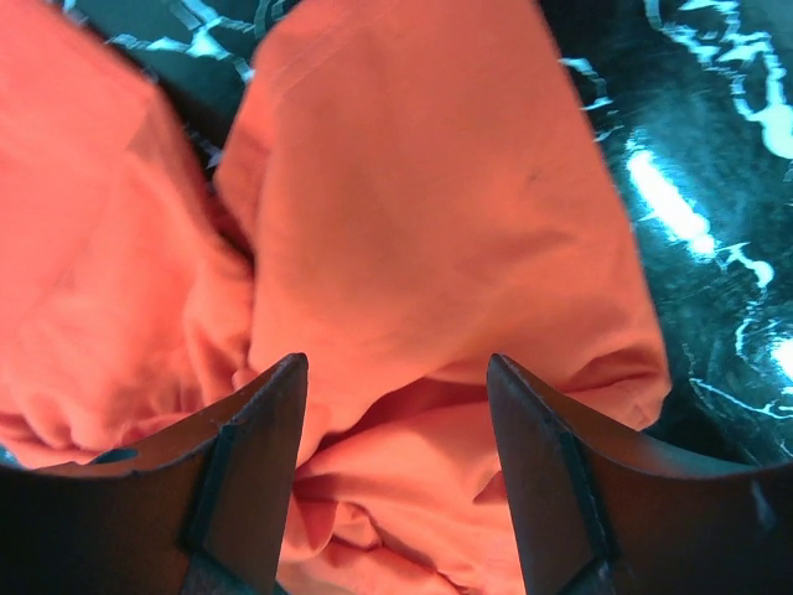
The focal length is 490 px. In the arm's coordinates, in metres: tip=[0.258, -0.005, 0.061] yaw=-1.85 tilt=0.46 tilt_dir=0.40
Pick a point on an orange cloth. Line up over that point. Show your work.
Orange cloth: at (416, 191)
Where the gripper would land: (423, 312)
Error right in the picture ≈ -0.005 m
Error up in the picture ≈ 0.042 m
Picture right, in the arm's axes = (cos(yaw), sin(yaw)) = (cos(-1.85), sin(-1.85)) = (-0.276, -0.961)
Picture up, in the arm's axes = (-sin(yaw), cos(yaw)) = (0.961, -0.276)
Move = error right × picture right + error up × picture up = -0.005 × (-0.276, -0.961) + 0.042 × (0.961, -0.276) = (0.042, -0.007) m
Target = tip + move = (0.258, -0.005) + (0.042, -0.007) = (0.300, -0.012) m
Distance to move = √(0.042² + (-0.007)²) = 0.043 m
Already lined up (within 0.02 m)? 0.043 ≥ 0.02, so no
